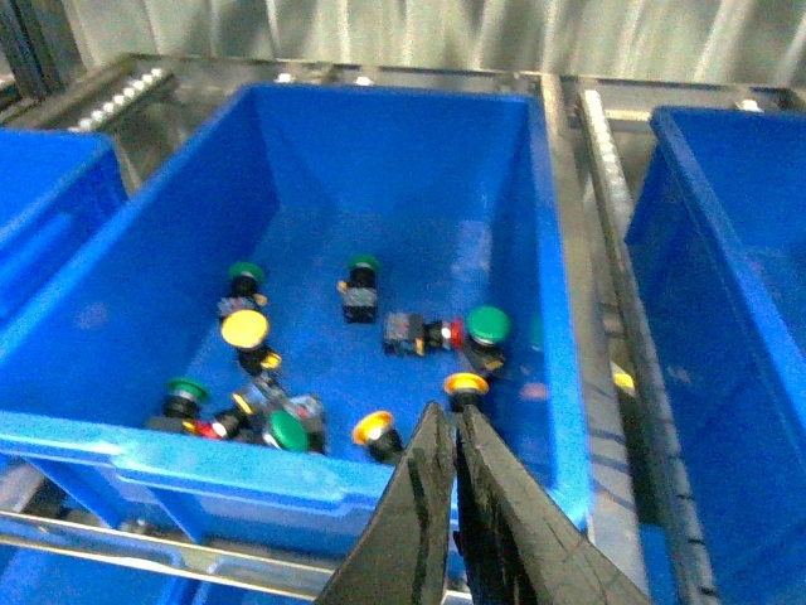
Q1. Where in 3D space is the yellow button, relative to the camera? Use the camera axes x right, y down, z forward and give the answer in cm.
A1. (-14.7, 1.9, 46.6)

